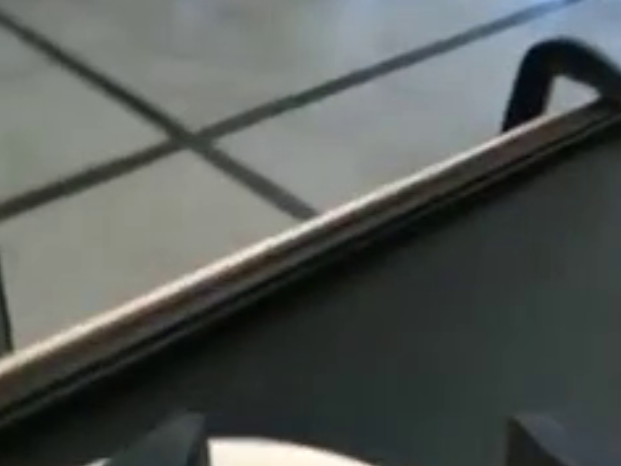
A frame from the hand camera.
### Find the real distance, not the image one, between the surface at (488, 293) and the surface at (451, 380). In centimetres, please.
around 8.0 cm

### Checking: how far is the surface at (496, 456) from my camera right now in centimetres?
around 40.3 cm

### Which is nearest the camera out of the surface at (451, 380) and the surface at (11, 164)?
the surface at (451, 380)

### Report the depth value at the surface at (540, 172). In centimetres, please.
around 62.0 cm

### Which is closer to where the photo was taken from, the surface at (243, 230) or the surface at (488, 293)?
the surface at (488, 293)

### How far from the surface at (206, 225) is the surface at (540, 172) in centimetres?
around 133.0 cm

### Report the depth value at the surface at (206, 225). In centimetres, please.
around 189.0 cm

### How much is the distance from the surface at (243, 230) to the surface at (496, 456) in centimetres?
around 150.1 cm

